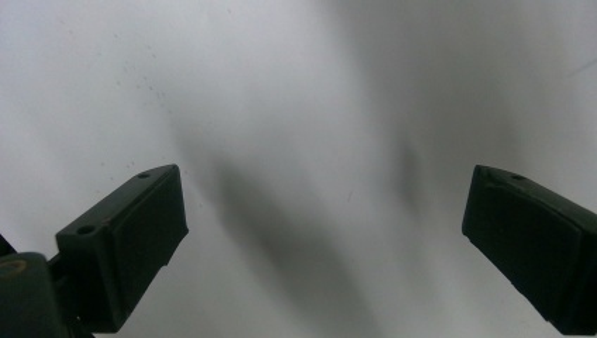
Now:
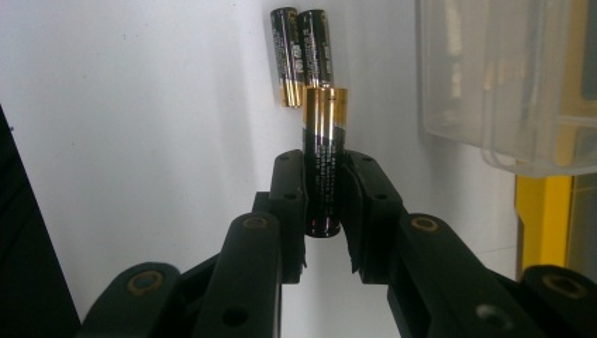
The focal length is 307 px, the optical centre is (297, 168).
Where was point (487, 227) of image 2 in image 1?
out of view
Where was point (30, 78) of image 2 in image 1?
out of view
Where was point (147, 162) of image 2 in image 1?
[56, 40]
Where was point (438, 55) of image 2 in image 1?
out of view
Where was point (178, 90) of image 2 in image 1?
out of view
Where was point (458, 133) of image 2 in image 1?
out of view
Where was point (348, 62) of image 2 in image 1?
out of view
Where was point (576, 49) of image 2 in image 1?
out of view
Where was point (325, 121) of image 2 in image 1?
moved
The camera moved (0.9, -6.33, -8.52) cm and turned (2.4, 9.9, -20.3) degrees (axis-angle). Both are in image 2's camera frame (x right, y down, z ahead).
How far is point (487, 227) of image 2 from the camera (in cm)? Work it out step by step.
In image 1: out of view, so can't triangulate
Depth by eye ≈ 20.6 cm
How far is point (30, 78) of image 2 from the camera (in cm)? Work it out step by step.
In image 1: out of view, so can't triangulate
Depth by eye ≈ 15.9 cm
